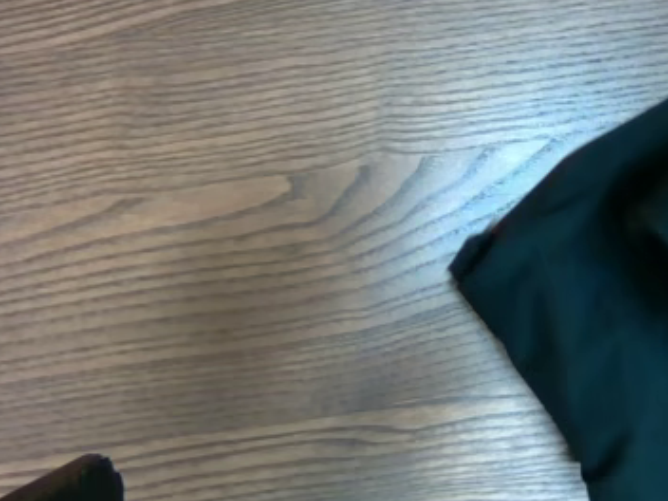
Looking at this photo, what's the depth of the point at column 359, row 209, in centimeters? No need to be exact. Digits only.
31

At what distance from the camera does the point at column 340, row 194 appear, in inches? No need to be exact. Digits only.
12

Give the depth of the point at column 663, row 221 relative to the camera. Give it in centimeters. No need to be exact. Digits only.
20

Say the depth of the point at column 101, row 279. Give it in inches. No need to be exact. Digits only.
13

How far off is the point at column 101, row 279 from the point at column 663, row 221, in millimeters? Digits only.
259

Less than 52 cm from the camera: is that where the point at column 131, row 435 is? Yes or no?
Yes.

